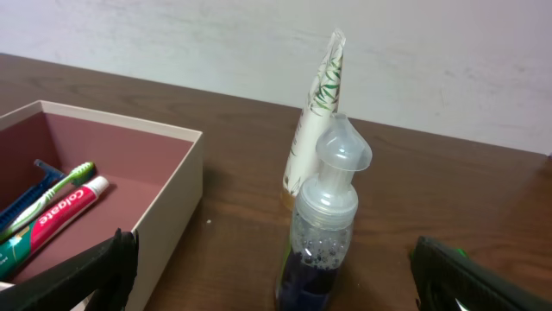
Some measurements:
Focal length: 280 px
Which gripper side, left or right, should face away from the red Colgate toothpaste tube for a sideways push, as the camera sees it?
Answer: right
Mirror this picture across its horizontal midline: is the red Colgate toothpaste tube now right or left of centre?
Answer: left
